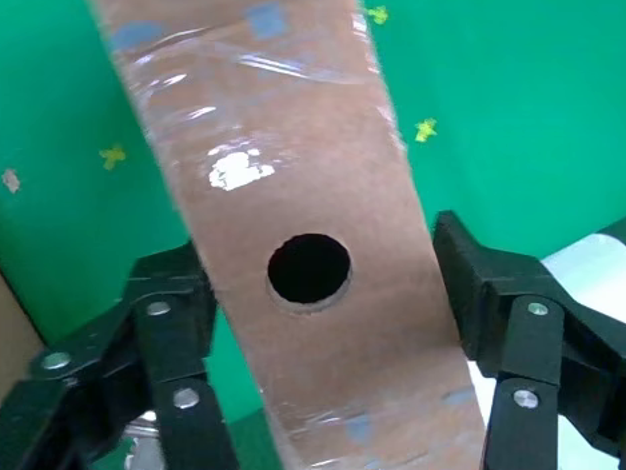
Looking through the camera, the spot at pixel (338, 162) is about 5 in away.
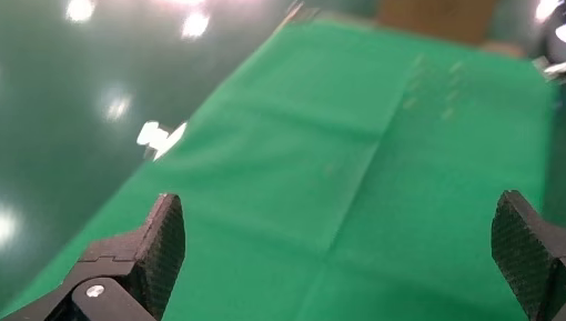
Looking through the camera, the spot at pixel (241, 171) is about 29 in away.
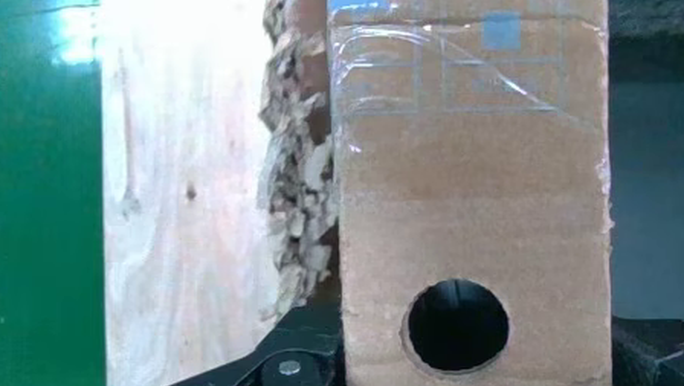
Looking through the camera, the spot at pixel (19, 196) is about 20 in away.
